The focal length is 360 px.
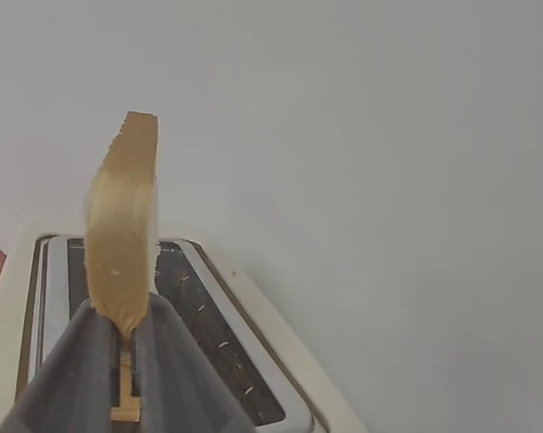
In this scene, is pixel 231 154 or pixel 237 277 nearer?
pixel 237 277

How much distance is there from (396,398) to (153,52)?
31.1 centimetres

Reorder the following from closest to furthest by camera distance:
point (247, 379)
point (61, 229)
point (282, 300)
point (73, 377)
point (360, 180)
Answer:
point (73, 377) → point (247, 379) → point (61, 229) → point (360, 180) → point (282, 300)

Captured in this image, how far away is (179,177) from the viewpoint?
0.27m

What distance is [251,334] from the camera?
0.17 meters

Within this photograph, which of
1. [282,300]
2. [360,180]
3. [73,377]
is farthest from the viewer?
[282,300]

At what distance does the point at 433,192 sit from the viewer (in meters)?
0.22

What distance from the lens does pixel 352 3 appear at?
0.20 meters

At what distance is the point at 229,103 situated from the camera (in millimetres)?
243

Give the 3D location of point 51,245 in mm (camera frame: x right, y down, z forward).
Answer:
(-120, 22, 180)

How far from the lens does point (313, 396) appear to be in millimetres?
140

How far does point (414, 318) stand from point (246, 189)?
137 millimetres

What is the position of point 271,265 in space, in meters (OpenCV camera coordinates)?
(0.001, 0.034, 0.261)

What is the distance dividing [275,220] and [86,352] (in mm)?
188

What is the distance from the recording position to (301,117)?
23.0 centimetres

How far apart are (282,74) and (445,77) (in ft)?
0.32

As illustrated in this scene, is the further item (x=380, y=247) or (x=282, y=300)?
(x=282, y=300)

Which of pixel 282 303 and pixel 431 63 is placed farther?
pixel 282 303

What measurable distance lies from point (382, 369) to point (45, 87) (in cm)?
38.3

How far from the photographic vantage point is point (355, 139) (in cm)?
22.4

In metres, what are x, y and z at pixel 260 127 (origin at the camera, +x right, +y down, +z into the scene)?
(-0.006, -0.058, 0.241)

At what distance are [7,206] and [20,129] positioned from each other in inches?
4.20

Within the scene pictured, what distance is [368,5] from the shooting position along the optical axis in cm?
20.1
